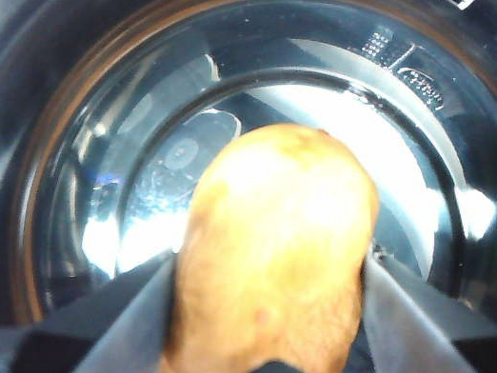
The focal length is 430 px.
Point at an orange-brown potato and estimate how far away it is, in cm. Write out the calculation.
Pixel: (275, 256)
Edge pixels: (255, 369), (296, 125)
Size in the image = √((296 − 255)² + (369 − 125)²) = 247 px
Real size ≈ 6.2 cm
Distance = focal length × real size / size in the image = 430 × 6.2 / 247 = 10.8 cm
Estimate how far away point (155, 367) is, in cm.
10.3
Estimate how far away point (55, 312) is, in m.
0.09
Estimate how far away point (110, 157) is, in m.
0.17
